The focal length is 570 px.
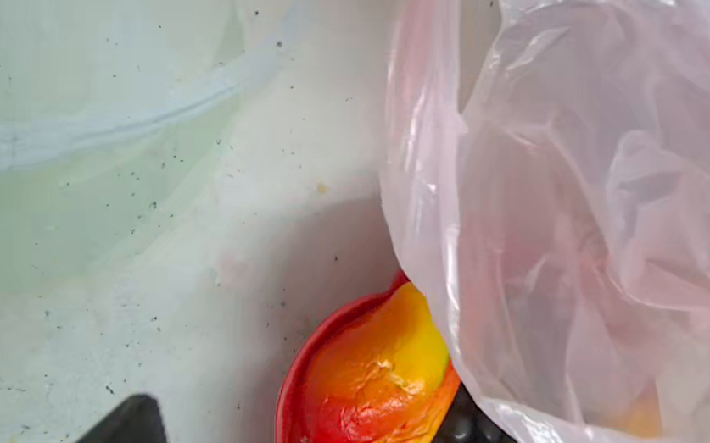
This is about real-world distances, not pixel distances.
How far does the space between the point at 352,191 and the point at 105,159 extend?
0.122 meters

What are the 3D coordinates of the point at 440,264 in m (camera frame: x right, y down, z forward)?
(0.027, 0.011, 0.177)

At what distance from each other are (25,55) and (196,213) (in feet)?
0.330

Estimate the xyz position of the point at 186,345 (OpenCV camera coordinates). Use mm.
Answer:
(-79, 53, 313)

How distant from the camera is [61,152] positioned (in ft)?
0.938

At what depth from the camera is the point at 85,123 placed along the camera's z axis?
287 mm

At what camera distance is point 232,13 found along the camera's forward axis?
302mm

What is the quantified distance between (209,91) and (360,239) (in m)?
0.112

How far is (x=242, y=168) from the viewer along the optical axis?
12.30 inches

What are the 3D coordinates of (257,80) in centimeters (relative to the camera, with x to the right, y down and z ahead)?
(-5.0, -7.2, 30.9)

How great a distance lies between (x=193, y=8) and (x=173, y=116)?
2.06 inches

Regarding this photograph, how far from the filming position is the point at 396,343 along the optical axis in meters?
0.275

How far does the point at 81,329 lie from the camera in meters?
0.297

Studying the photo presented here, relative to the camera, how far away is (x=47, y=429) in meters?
0.298

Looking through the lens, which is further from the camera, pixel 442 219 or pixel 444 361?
pixel 444 361

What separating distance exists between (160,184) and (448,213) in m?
0.177

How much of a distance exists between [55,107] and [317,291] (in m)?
0.153

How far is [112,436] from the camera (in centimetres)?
9.3

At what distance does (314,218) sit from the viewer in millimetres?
328
